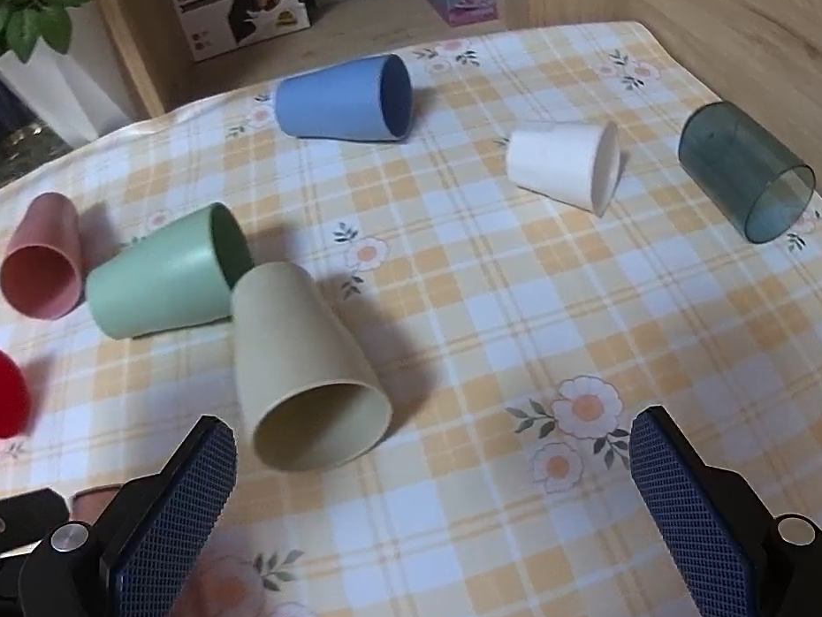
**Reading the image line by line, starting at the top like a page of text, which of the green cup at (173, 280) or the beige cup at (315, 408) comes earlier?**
The green cup

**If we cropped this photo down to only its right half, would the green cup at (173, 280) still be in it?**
No

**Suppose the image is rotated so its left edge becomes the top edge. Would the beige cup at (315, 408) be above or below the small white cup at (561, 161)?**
Above

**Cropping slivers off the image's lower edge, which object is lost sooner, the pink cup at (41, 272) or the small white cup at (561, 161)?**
The pink cup

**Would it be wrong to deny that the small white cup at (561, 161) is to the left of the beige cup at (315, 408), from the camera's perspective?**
No

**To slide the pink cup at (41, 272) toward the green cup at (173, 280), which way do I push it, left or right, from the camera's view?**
Right

